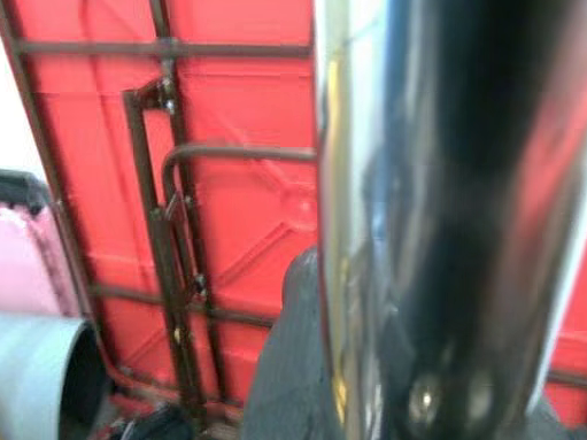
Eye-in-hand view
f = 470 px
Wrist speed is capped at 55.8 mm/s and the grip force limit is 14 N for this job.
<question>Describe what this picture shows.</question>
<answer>A large, blurry, shiny metallic object fills the right side in front of a red panel with brown metal bars, with a pink item and a pale rounded object at the left edge.</answer>
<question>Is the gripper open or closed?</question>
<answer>I can't tell, because no gripper fingers or jaws can be clearly made out in the photo.</answer>
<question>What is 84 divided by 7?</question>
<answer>84 divided by 7 is 12.</answer>
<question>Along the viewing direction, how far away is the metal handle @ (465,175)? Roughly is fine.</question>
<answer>around 6 cm</answer>
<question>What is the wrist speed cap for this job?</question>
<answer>The wrist speed is capped at 55.8 mm/s.</answer>
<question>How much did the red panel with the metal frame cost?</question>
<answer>The photo can't tell me what it cost.</answer>
